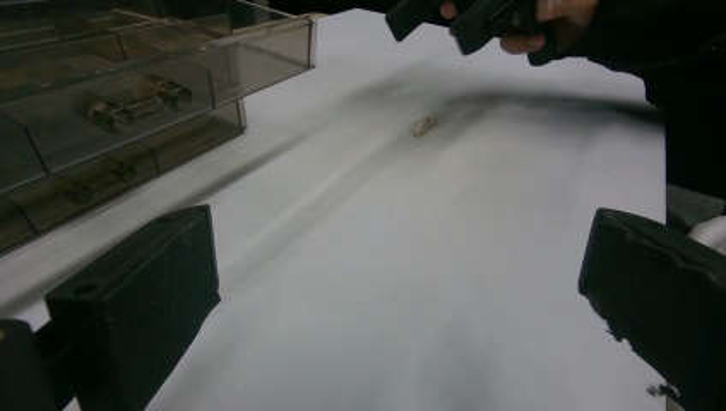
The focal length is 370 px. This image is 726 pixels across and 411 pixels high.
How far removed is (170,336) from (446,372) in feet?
0.38

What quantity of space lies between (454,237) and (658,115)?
1.051 feet

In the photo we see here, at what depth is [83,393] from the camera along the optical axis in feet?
0.20

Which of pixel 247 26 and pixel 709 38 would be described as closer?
pixel 247 26

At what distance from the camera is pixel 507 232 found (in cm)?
22.3

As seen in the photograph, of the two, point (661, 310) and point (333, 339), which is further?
point (333, 339)

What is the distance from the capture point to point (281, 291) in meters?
0.18

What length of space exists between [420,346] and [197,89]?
14.9 centimetres

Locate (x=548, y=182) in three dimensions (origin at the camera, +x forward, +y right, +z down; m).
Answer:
(0.270, 0.135, -0.017)

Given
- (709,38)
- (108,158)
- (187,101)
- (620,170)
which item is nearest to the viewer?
(187,101)

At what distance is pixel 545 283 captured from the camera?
19.4 centimetres

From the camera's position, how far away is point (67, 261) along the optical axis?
18.5 cm

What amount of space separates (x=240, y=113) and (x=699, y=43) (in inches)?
15.40

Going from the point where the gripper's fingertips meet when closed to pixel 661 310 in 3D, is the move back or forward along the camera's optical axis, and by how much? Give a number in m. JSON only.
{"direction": "back", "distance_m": 0.053}

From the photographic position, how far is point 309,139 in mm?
295

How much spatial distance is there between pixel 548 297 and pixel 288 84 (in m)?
0.31

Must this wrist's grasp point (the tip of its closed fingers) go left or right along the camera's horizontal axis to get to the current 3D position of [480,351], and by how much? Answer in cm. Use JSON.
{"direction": "right", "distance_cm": 4.1}

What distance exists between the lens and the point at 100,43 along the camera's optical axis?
0.20 meters

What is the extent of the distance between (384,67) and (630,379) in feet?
1.26

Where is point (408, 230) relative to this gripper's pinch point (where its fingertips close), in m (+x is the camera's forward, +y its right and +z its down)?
(0.106, 0.017, 0.007)

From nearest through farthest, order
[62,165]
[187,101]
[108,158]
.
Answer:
[62,165] < [187,101] < [108,158]

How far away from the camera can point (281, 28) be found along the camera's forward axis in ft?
0.63

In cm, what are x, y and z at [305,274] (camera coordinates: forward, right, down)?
(18.8, -2.9, 3.5)

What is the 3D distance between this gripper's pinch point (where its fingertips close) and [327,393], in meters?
0.07

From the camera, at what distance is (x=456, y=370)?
0.15 meters

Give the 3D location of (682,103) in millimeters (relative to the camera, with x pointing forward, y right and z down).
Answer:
(353, 306, -98)

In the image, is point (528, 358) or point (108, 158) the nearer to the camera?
point (528, 358)
